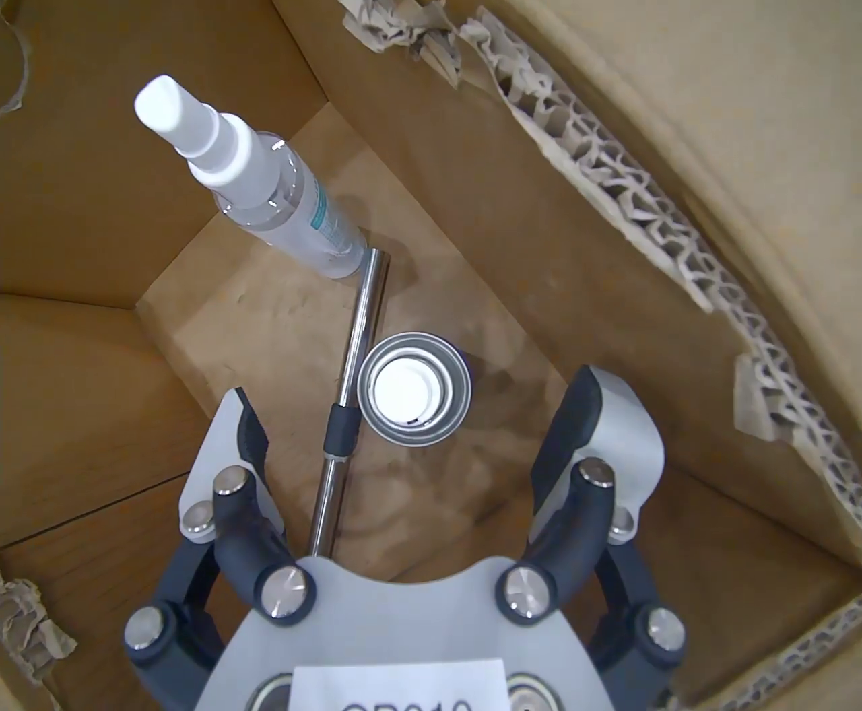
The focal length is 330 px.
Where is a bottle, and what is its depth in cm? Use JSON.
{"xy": [258, 181], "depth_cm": 11.3}
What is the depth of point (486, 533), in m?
0.198
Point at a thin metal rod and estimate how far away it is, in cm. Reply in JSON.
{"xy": [375, 267], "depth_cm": 20.4}
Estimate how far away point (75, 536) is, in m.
0.135
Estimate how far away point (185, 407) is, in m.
0.229
